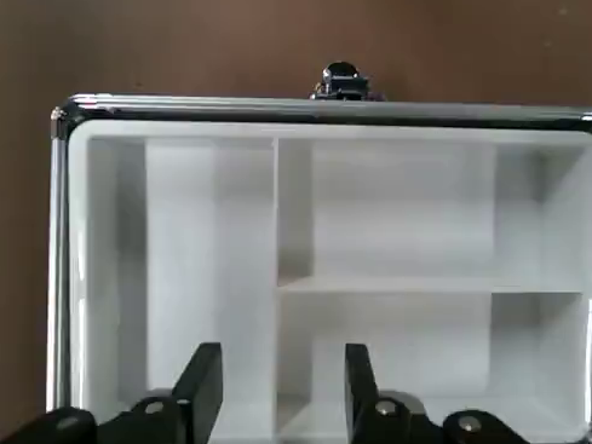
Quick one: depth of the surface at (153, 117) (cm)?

It's 20.1 cm away.

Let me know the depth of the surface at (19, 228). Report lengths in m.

0.313 m.

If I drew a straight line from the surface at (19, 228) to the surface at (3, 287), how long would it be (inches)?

That's roughly 1.6 in.

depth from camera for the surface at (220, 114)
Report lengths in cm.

It's 20.1 cm away.

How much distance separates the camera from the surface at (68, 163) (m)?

The depth is 0.198 m.

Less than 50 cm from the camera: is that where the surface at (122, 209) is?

yep

